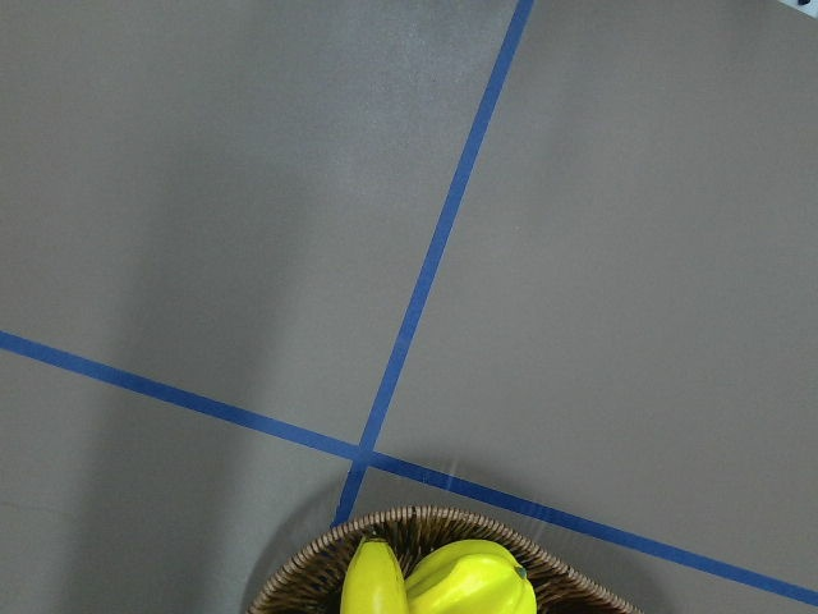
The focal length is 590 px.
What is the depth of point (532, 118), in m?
0.399
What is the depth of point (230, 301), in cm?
37.5
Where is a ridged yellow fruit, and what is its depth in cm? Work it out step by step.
Position in the image: (373, 589)
Opposite edges: (345, 575), (401, 575)
Apparent size = 401 - 345 = 56 px
Real size ≈ 3.1 cm
Distance from the camera = focal length * real size / apparent size = 590 * 3.1 / 56 = 32.7 cm
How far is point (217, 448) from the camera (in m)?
0.374
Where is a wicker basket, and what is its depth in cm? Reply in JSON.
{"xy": [304, 587], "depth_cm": 35.9}
